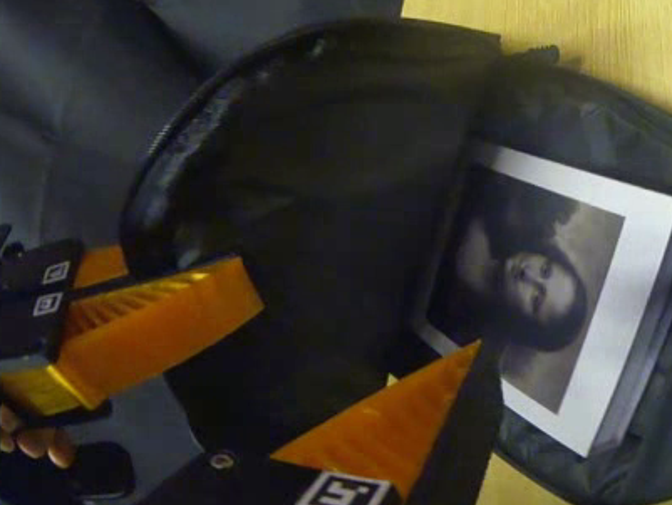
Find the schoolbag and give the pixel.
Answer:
(325, 183)

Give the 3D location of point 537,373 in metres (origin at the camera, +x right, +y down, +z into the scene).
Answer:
(0.105, 0.080, 0.282)

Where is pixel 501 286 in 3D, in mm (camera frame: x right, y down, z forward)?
(96, 23, 307)

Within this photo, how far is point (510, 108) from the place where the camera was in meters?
0.31

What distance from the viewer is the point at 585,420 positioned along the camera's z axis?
252mm

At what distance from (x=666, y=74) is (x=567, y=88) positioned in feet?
0.21

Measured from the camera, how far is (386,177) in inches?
12.10

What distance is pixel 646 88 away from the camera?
270 mm

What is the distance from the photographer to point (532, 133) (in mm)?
294

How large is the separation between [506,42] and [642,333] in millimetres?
303

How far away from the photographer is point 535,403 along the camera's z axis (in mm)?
284

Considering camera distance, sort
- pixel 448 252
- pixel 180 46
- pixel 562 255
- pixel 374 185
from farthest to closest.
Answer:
pixel 180 46 > pixel 448 252 > pixel 374 185 > pixel 562 255

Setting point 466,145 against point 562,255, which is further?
point 466,145

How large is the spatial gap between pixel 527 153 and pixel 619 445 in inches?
7.82

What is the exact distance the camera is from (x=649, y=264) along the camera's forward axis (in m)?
0.22

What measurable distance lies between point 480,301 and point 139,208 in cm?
20.6

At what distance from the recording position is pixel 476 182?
0.33 m

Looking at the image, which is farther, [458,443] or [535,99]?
[535,99]
